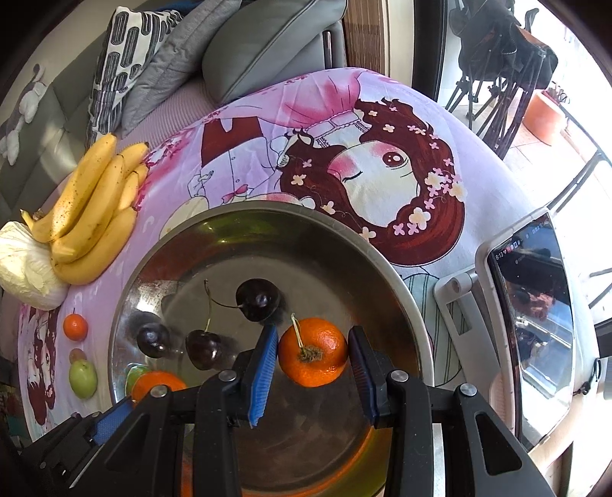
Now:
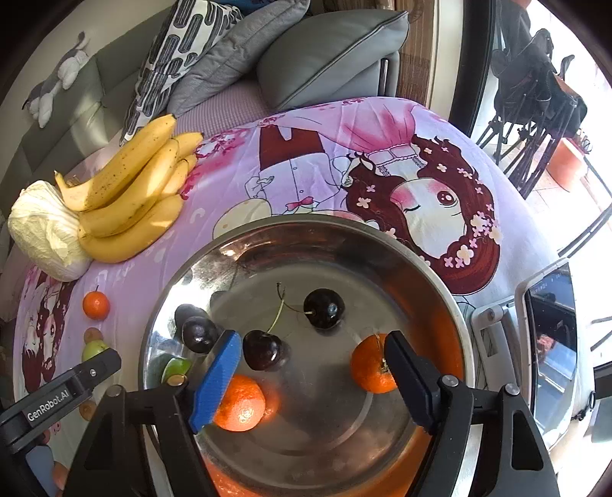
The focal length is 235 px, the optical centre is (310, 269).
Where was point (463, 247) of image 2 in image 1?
[416, 210]
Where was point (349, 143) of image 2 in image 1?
[288, 121]
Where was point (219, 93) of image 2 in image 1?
[169, 98]
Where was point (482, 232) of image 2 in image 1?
[440, 190]
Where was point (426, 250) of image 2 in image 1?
[370, 219]
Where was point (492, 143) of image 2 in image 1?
[462, 104]
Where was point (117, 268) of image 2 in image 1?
[89, 288]
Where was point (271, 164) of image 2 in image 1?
[212, 158]
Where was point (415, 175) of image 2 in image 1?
[357, 141]
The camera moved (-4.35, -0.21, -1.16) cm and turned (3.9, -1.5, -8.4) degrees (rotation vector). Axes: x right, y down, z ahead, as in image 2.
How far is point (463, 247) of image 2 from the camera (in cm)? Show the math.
Match in image 1: (416, 210)
Lens distortion: too large to triangulate
Estimated depth ≈ 17.3 cm
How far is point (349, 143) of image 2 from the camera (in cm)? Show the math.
Match in image 1: (288, 121)
Lens distortion: too large to triangulate
Estimated depth ≈ 25.7 cm
